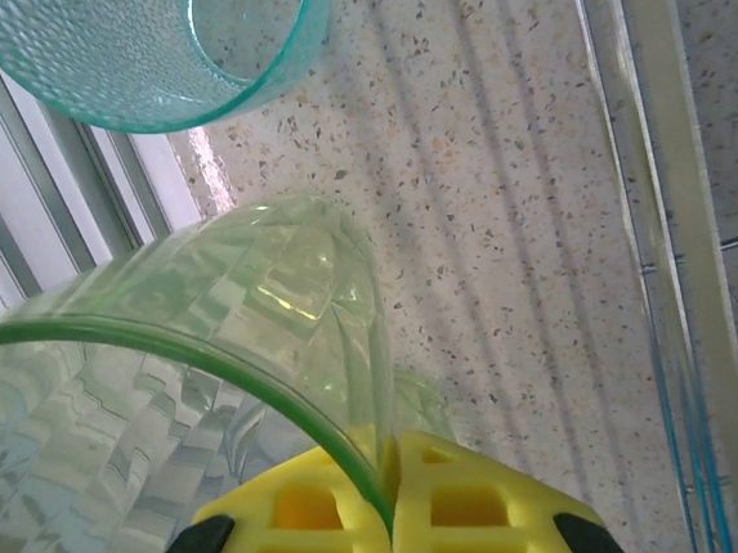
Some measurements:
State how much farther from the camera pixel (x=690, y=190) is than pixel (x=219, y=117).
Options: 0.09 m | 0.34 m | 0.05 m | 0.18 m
0.09 m
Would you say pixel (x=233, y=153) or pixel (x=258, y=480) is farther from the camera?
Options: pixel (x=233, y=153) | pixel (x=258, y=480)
pixel (x=233, y=153)
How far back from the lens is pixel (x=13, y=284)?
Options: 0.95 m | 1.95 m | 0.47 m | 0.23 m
0.23 m
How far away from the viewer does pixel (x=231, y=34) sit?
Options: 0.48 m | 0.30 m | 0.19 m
0.19 m
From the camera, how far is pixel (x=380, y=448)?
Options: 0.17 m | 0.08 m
0.08 m
